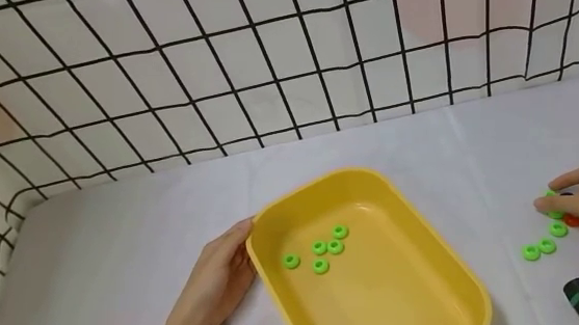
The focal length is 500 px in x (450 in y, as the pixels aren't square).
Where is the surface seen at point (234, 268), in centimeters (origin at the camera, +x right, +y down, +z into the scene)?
(-5.5, 12.3, 53.6)

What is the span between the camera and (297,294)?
52.1 centimetres

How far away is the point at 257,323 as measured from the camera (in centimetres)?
51.7

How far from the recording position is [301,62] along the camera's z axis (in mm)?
584

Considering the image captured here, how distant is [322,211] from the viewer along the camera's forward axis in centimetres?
54.2

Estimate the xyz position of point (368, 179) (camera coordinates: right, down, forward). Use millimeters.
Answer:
(82, 19, 509)

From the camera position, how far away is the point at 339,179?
52.1 cm

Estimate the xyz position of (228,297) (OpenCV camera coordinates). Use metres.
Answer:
(-0.059, 0.150, 0.518)

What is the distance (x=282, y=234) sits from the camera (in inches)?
22.04

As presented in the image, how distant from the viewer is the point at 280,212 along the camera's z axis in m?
0.536

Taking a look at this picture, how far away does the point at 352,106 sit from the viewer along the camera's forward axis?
2.086 ft

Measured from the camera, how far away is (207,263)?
19.74 inches
